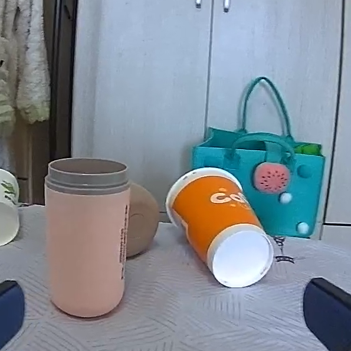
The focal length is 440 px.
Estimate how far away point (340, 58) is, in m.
1.060
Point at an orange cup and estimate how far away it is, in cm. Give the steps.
Position in the image: (220, 224)
Opposite edges: (192, 248), (251, 206)
Apparent span = √((251 - 192)² + (248 - 206)²) = 72 px
Actual span ≈ 6.9 cm
Distance from the camera = focal length × actual span / apparent span = 440 × 6.9 / 72 = 42.2 cm
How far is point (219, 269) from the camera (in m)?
0.379
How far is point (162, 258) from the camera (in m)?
0.438
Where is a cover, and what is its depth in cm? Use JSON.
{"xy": [141, 222], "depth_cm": 42.5}
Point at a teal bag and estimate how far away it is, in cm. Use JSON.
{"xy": [259, 186], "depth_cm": 92.7}
